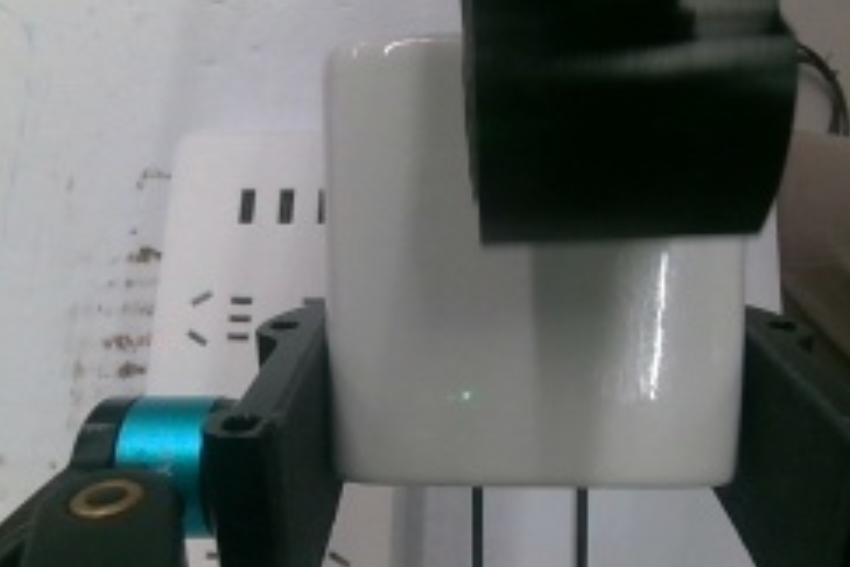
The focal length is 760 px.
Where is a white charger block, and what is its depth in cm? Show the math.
Location: (536, 362)
Edges: (330, 262), (743, 262)
Size in pixels = 743 − 330 = 413 px
Real size ≈ 5.0 cm
Depth = focal length × real size / size in pixels = 760 × 5.0 / 413 = 9.2 cm
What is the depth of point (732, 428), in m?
0.094
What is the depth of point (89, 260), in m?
0.297
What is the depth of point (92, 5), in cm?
32.0
